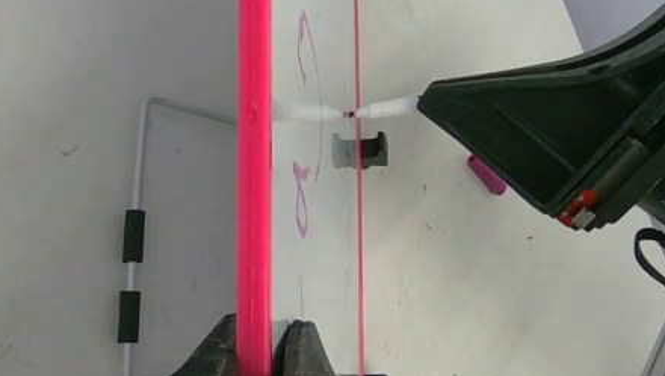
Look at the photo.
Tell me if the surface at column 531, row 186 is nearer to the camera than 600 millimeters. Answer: yes
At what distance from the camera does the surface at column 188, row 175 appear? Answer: 360 millimeters
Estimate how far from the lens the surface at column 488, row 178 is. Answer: 545 millimeters
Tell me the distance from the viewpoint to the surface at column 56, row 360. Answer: 293 millimeters
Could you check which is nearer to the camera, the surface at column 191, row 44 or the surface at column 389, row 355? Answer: the surface at column 191, row 44
